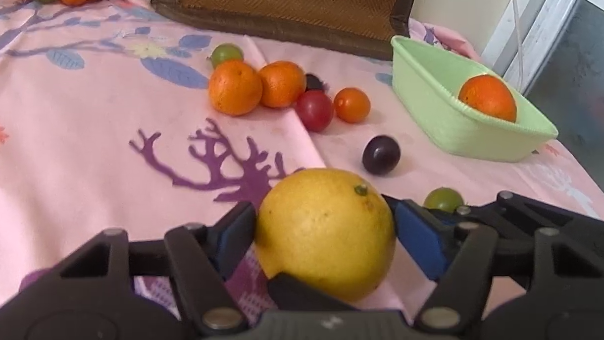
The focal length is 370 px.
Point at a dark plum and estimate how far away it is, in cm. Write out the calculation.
Pixel: (381, 153)
Edge pixels: (365, 170), (395, 140)
Apparent size = √((395 - 365)² + (170 - 140)²) = 42 px
Physical size ≈ 2.9 cm
Distance from the camera = focal length · physical size / apparent size = 370 · 2.9 / 42 = 25.5 cm
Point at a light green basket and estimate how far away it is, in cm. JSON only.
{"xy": [431, 97], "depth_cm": 32.3}
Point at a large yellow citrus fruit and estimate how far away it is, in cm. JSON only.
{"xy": [325, 232], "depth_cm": 12.1}
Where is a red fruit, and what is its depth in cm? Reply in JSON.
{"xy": [315, 109], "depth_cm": 26.6}
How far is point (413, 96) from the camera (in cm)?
35.4
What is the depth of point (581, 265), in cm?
7.2
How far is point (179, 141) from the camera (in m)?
0.214
